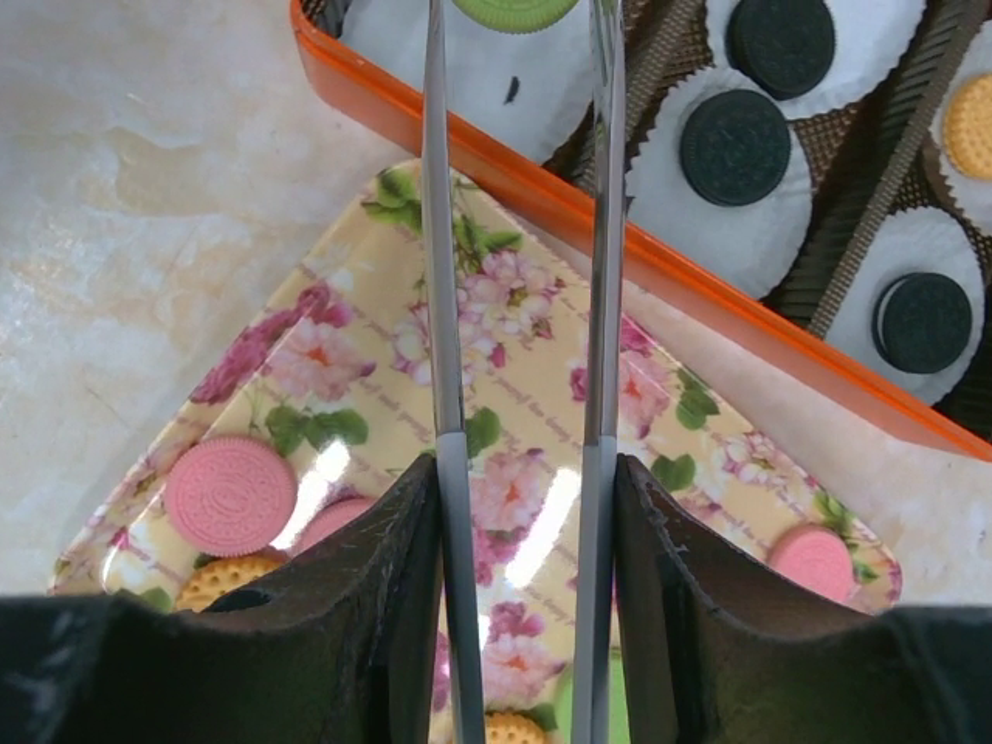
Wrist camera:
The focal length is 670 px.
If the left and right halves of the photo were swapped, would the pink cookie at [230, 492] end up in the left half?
no
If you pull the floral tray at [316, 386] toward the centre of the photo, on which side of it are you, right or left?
right
